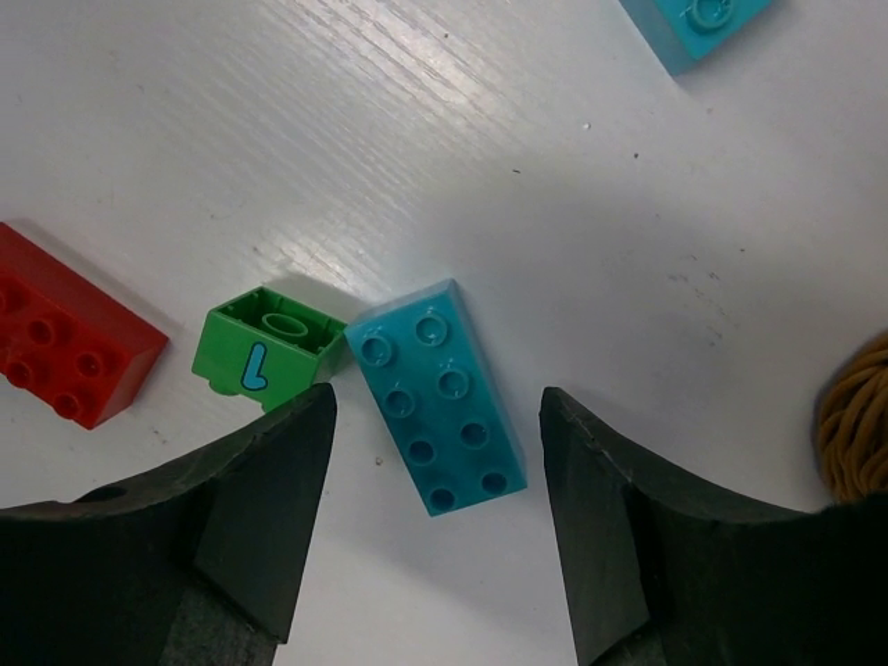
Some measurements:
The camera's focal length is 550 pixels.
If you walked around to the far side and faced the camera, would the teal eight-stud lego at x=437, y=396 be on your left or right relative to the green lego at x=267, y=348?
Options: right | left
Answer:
left
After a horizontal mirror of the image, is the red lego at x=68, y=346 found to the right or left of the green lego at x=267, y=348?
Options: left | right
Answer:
right
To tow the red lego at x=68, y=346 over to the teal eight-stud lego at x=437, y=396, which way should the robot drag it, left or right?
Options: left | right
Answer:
right
